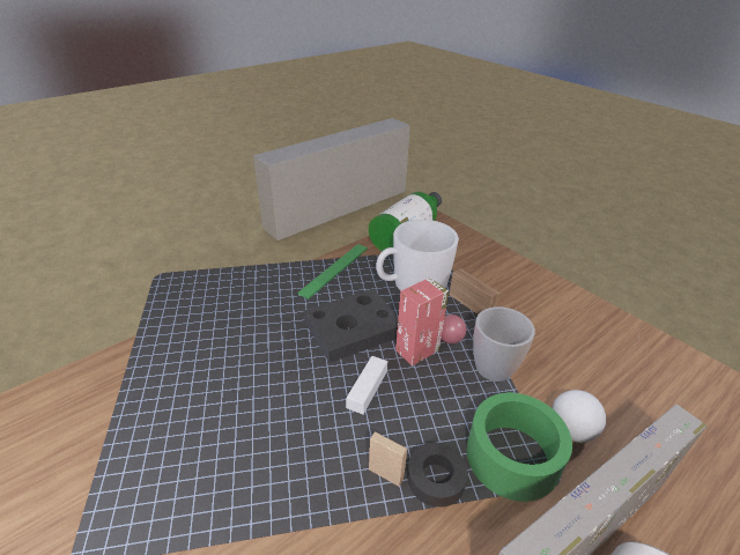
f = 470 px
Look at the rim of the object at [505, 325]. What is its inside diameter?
6.3 cm

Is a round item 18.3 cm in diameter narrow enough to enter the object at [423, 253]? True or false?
False

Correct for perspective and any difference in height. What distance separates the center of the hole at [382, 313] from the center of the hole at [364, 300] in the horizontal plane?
4.0 cm

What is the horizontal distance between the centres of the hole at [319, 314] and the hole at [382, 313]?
8.9 cm

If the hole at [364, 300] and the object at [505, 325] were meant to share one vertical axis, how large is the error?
20.3 cm

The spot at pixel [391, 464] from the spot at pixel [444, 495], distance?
5.9 cm

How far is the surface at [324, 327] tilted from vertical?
89 degrees

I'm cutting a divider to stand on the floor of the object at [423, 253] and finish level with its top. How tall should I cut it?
8.5 cm

